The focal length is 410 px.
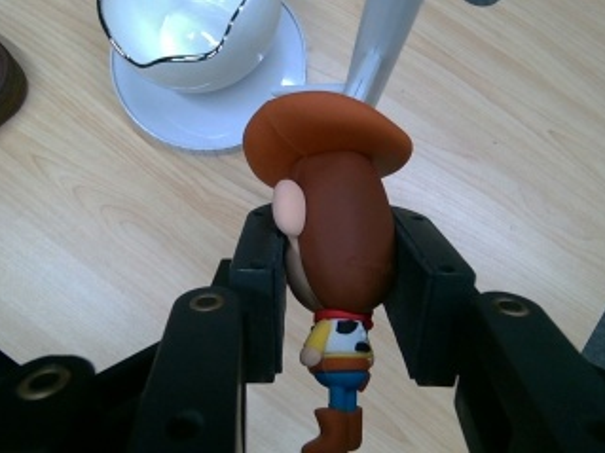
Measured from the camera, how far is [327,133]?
0.303ft

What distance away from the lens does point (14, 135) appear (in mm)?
350

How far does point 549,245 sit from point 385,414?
0.20 metres

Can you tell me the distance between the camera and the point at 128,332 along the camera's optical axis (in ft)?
1.09

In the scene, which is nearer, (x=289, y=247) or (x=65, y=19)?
(x=289, y=247)

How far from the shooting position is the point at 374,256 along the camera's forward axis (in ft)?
0.28

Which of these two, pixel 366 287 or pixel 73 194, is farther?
pixel 73 194

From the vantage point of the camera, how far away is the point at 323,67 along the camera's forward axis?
367 millimetres

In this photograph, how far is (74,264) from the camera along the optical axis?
33.7 cm

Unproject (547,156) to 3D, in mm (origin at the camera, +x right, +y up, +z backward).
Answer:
(218, 63, -366)

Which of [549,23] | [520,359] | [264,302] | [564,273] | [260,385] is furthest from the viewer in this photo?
[549,23]

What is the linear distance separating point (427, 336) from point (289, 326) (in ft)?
0.88

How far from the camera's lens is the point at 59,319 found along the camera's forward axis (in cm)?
33.1

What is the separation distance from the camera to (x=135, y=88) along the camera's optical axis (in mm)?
347

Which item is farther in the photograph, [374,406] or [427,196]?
[427,196]

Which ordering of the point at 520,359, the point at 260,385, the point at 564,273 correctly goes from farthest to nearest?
the point at 564,273 → the point at 260,385 → the point at 520,359

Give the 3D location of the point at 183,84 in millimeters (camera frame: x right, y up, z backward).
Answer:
(-87, 103, -297)

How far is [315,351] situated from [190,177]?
0.965 ft

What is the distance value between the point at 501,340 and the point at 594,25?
45.3 centimetres

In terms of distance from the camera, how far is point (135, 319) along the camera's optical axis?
0.33 m

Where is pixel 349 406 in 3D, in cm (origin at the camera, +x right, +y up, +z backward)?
(0.9, -3.5, -7.9)

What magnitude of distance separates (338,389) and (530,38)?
1.369 feet

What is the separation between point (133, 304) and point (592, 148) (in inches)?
16.61
